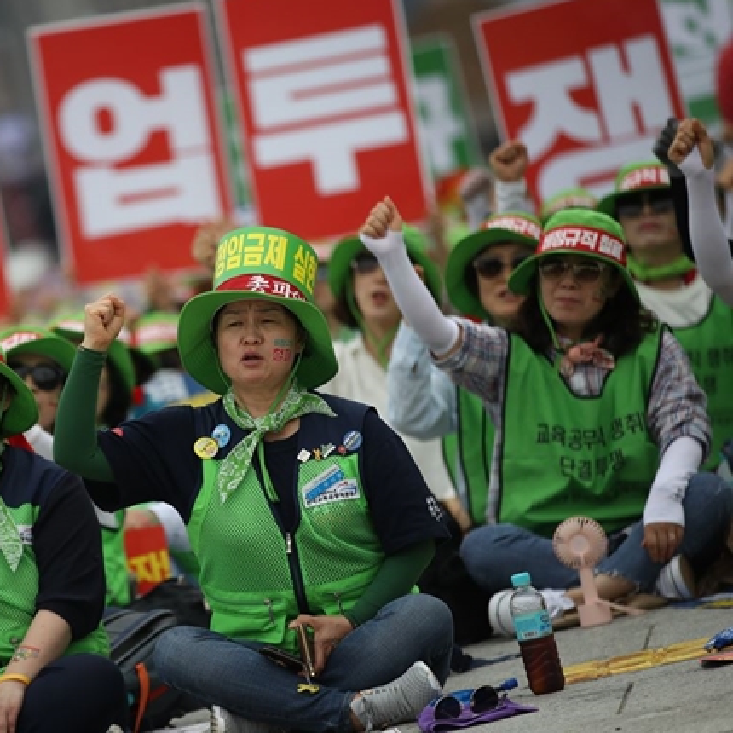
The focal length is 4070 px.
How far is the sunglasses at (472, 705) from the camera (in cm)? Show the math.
Edges: (430, 716), (505, 699)
True span ≈ 22.3 cm
Span in the image = √((505 − 430)² + (716 − 699)²) = 77 px
Distance = focal length × true span ÷ span in the image = 4070 × 22.3 ÷ 77 = 1178.7 cm
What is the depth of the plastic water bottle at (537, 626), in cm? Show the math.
Edges: (520, 572), (548, 693)
True span ≈ 38.1 cm
Span in the image = √((548 − 520)² + (693 − 572)²) = 124 px
Distance = focal length × true span ÷ span in the image = 4070 × 38.1 ÷ 124 = 1250.5 cm
